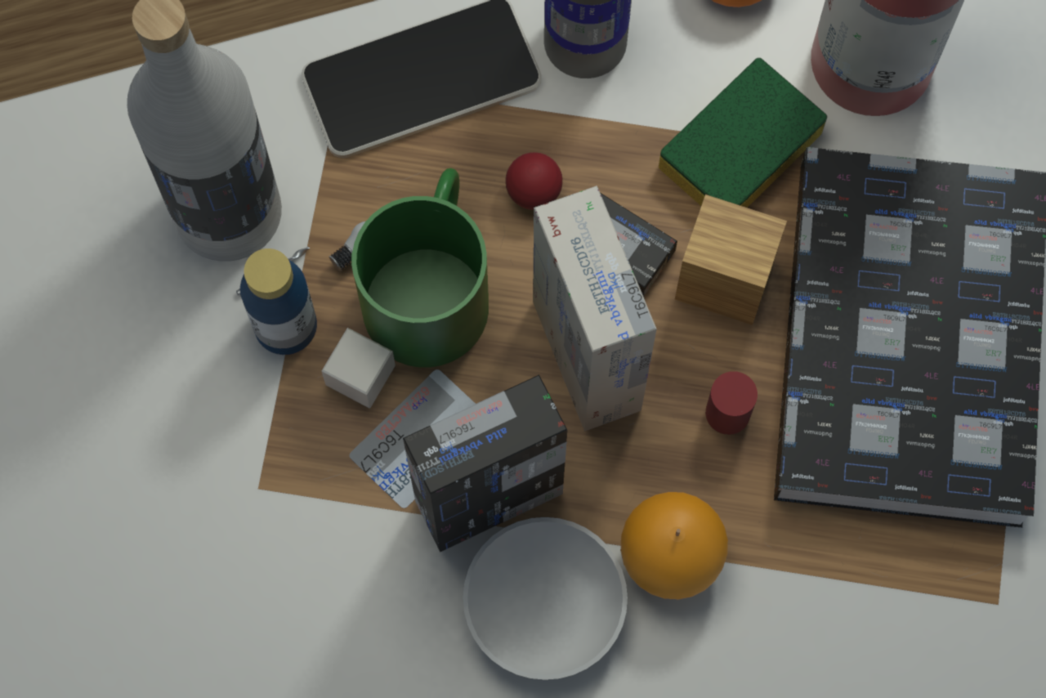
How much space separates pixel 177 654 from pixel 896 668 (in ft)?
1.55

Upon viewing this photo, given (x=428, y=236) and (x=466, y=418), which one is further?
(x=428, y=236)

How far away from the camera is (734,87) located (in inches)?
59.56

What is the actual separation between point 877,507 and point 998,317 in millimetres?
152

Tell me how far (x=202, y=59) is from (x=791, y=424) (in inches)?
17.85

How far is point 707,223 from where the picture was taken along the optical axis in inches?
56.29

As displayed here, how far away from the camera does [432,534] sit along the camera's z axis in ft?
4.70

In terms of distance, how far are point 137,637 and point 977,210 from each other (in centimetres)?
63.3

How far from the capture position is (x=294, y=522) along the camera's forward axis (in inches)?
57.00

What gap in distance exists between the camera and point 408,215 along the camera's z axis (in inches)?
56.58

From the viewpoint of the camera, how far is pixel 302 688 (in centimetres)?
141.4

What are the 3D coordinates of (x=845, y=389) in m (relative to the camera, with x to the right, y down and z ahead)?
(0.214, 0.027, 1.440)

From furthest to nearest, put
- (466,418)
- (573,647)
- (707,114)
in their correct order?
(707,114) → (573,647) → (466,418)

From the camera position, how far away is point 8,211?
4.973ft

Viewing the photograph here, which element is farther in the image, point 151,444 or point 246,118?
point 151,444

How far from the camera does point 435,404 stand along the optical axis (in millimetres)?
1472

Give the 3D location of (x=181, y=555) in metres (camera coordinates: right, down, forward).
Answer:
(-0.227, 0.137, 1.441)
